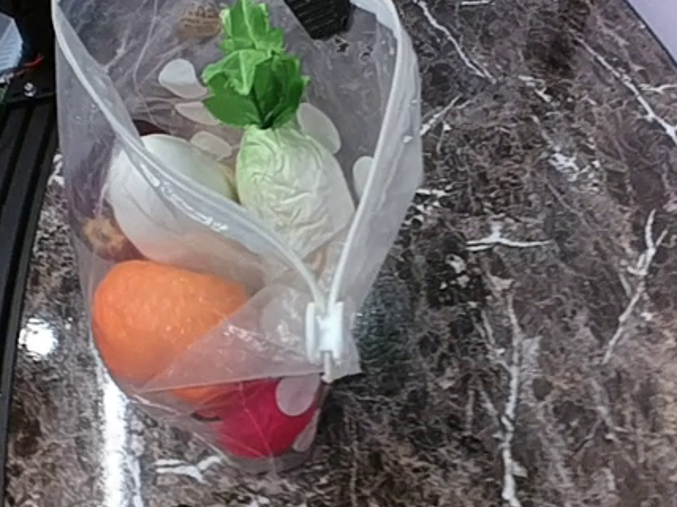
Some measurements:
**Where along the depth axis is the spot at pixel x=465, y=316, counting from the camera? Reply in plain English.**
The z-distance from the camera to the spot at pixel x=465, y=316 is 373 mm.

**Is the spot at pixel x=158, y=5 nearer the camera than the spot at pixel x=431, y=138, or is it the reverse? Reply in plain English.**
The spot at pixel x=158, y=5 and the spot at pixel x=431, y=138 differ in depth, and the closer of them is the spot at pixel x=158, y=5.

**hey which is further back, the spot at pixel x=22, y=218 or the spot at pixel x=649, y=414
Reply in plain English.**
Of the pair the spot at pixel x=22, y=218 and the spot at pixel x=649, y=414, the one farther out is the spot at pixel x=22, y=218.

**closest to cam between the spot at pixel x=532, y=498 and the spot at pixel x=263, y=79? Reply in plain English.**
Between the spot at pixel x=263, y=79 and the spot at pixel x=532, y=498, the nearer to the camera turns out to be the spot at pixel x=263, y=79.

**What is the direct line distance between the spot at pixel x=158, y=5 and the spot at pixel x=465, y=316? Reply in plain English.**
distance from the spot at pixel x=158, y=5 to the spot at pixel x=465, y=316 is roughly 278 mm

